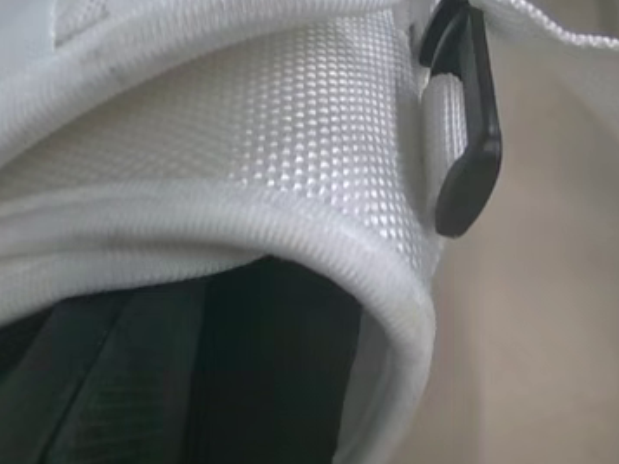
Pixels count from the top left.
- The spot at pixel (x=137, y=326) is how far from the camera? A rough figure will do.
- Maybe 3 in.
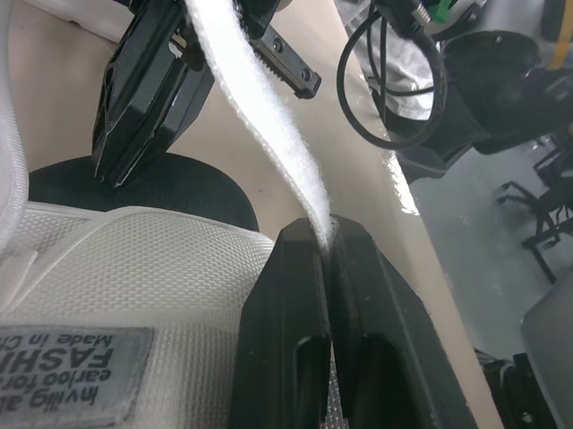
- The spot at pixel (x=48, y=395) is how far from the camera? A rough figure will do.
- Maybe 2 in.
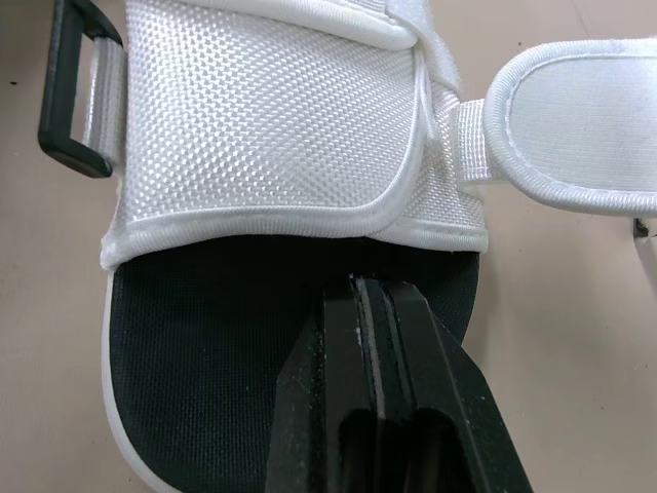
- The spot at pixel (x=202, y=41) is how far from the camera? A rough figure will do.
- Maybe 3 in.
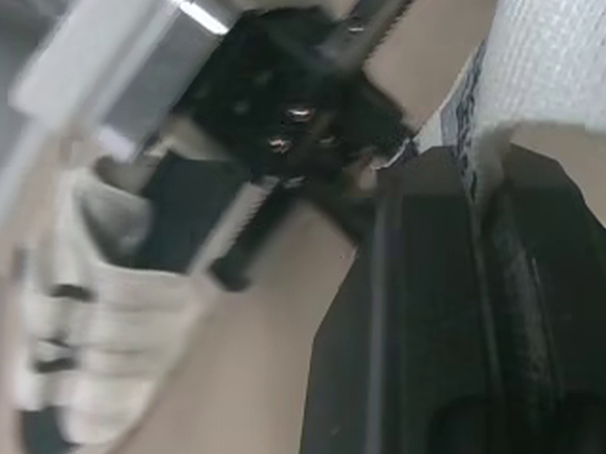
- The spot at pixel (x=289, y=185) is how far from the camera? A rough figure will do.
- Maybe 8 in.
